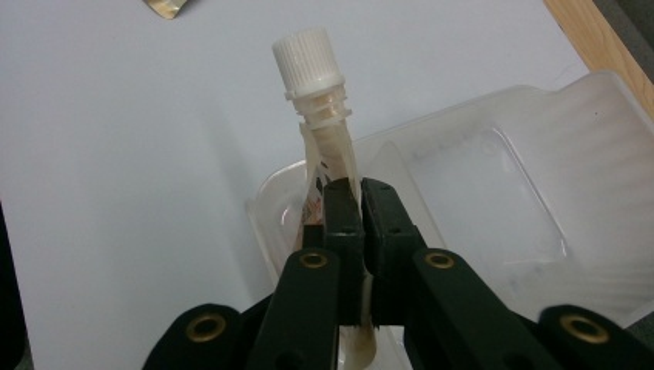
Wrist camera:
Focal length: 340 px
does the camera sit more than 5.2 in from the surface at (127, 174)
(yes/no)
yes
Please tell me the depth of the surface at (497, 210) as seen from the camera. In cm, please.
26.6 cm
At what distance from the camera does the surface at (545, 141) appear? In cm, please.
25.5 cm
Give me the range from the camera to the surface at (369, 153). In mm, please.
266 mm
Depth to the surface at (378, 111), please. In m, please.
0.278 m
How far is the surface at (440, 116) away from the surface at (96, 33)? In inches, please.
11.3 in
